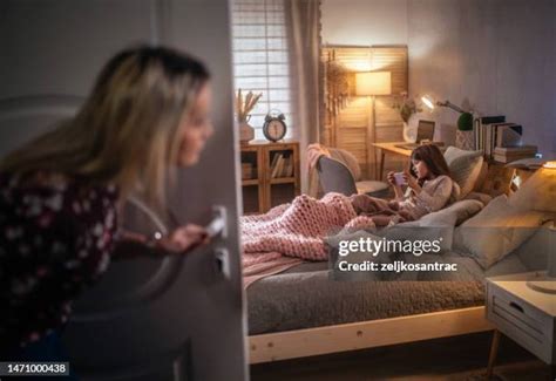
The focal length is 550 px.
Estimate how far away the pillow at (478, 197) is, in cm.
241.2
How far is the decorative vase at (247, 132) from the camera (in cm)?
353.8
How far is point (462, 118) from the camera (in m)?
3.201
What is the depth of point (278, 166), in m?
3.588
